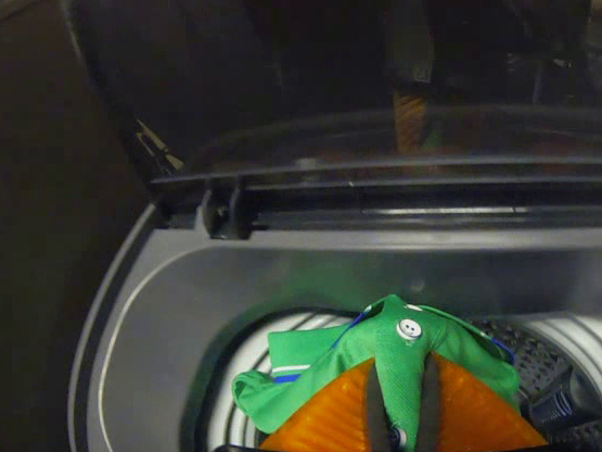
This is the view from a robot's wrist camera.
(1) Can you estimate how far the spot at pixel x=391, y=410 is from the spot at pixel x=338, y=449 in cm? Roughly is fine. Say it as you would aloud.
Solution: three centimetres
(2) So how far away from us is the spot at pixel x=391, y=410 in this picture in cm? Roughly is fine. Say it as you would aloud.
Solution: ten centimetres
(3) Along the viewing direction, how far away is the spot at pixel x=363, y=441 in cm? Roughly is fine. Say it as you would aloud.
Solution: eight centimetres
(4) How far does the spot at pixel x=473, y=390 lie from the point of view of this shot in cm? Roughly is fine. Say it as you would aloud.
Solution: ten centimetres
